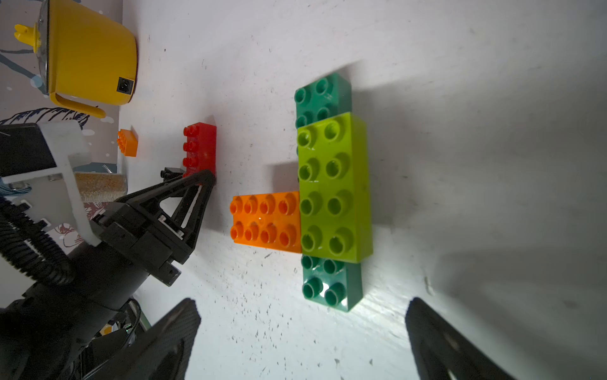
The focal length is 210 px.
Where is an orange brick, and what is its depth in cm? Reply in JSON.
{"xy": [266, 219], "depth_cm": 13.6}
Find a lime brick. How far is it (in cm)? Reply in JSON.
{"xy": [335, 187], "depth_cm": 10.4}
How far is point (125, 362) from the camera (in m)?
0.062
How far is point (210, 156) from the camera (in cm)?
23.7
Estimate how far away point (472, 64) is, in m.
0.097
